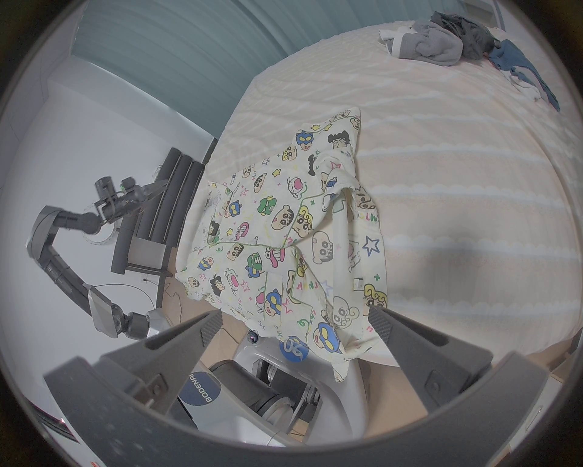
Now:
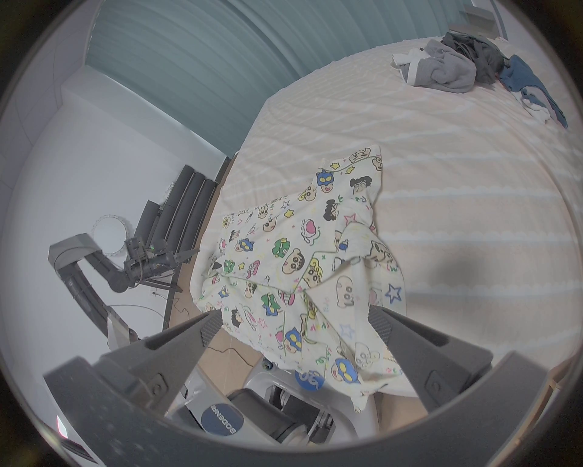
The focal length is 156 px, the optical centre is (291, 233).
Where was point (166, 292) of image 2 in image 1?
[156, 277]
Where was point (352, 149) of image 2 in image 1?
[333, 113]
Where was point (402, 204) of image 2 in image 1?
[380, 160]
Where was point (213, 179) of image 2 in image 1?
[200, 161]
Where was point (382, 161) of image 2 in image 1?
[360, 122]
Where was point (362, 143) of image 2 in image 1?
[343, 107]
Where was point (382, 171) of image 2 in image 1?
[359, 130]
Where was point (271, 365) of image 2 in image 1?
[256, 336]
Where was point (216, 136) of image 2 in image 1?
[203, 117]
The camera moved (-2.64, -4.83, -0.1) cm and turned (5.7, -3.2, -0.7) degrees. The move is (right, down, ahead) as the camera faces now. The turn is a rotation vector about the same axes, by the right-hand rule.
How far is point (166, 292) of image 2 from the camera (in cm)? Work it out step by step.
Same point in image 1: (156, 277)
Lens distortion: too large to triangulate
Depth ≈ 172.6 cm
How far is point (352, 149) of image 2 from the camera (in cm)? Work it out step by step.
Same point in image 1: (333, 113)
Lens distortion: too large to triangulate
Depth ≈ 33.0 cm
